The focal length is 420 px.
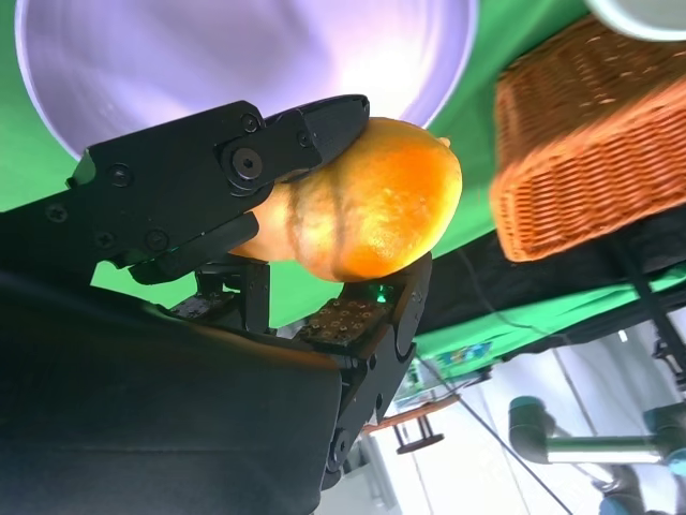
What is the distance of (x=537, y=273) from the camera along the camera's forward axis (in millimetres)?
705

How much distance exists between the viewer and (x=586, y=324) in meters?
0.898

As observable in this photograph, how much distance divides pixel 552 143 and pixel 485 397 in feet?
5.075

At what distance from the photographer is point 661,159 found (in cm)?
31.1

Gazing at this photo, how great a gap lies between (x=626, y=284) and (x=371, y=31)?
0.656 metres

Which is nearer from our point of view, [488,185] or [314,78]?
[314,78]

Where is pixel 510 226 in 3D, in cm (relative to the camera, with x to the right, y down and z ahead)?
(10.7, -1.9, 27.3)

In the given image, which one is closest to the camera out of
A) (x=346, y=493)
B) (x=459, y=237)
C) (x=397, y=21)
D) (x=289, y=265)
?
(x=397, y=21)

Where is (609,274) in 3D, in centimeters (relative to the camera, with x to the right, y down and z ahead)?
(42.2, 2.9, 66.6)

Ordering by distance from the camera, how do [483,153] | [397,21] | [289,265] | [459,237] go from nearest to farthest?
[397,21]
[483,153]
[289,265]
[459,237]

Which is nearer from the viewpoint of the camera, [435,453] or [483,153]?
[483,153]

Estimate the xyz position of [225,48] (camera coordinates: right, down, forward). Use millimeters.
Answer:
(-52, -88, 175)

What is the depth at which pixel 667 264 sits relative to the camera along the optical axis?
64.2 cm

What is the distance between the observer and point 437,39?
192 millimetres

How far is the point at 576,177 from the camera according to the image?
313mm

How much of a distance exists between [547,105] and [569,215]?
0.416 ft

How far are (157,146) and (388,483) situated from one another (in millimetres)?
1310

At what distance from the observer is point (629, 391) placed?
48.88 inches

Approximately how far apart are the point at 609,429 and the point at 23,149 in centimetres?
169.9

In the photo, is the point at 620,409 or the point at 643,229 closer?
the point at 643,229

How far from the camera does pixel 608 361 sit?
1.286 metres

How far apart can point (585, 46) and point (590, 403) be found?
60.46 inches

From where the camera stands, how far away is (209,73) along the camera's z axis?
184mm
